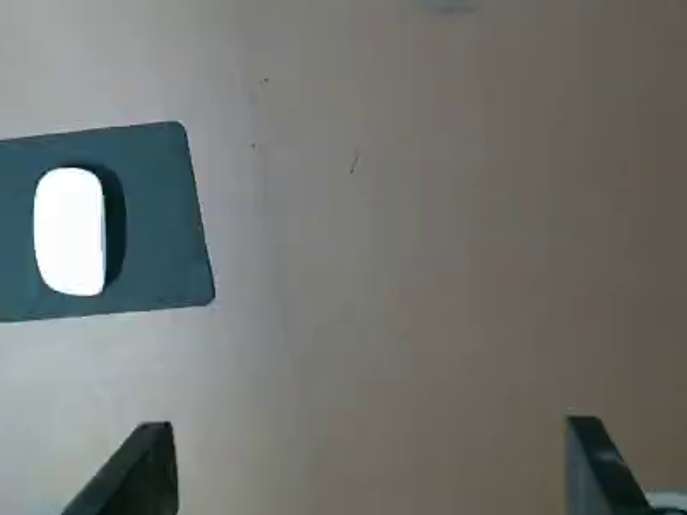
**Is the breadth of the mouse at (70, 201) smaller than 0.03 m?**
No.

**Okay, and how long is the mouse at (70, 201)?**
0.109 m end to end.

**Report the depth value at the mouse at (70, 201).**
I'd estimate 0.553 m.

